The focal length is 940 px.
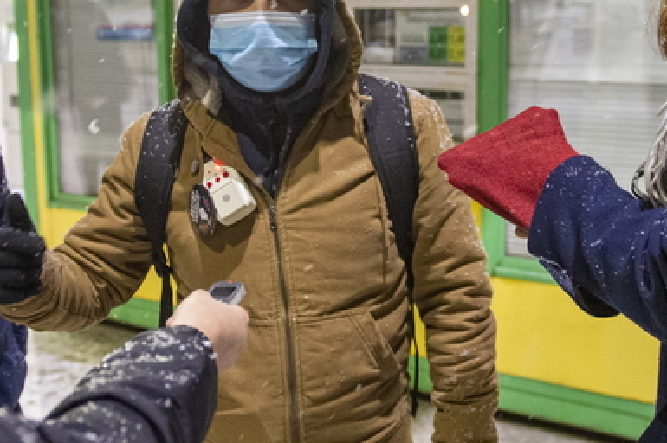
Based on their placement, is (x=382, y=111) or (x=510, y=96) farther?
(x=510, y=96)

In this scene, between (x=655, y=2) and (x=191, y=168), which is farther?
(x=191, y=168)

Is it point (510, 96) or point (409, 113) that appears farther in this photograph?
point (510, 96)

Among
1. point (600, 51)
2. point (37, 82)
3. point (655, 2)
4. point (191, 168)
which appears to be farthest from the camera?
point (37, 82)

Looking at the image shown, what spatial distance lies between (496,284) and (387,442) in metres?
2.35

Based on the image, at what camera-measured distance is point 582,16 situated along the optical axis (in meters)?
4.24

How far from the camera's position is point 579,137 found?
14.3 ft

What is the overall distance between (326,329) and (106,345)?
153 inches

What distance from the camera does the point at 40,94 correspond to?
19.3 feet

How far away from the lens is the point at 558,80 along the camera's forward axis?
14.3 feet

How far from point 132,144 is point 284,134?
1.26 feet

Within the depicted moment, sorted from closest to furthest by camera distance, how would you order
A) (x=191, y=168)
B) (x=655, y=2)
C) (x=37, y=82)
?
(x=655, y=2) → (x=191, y=168) → (x=37, y=82)

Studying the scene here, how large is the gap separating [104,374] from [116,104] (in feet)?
15.8

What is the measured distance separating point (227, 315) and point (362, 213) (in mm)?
825

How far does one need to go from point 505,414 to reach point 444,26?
1909 millimetres

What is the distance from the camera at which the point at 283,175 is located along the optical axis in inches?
83.9

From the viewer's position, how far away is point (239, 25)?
2170 mm

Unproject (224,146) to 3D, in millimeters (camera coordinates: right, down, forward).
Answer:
(-249, -174, 2144)

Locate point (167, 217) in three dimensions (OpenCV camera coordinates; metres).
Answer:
(-0.39, -0.01, 2.21)

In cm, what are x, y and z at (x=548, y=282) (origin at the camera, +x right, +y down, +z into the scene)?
(98, 27, 430)

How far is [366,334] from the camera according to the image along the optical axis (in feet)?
7.02

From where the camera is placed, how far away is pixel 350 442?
216 cm

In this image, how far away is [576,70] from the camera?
430 centimetres
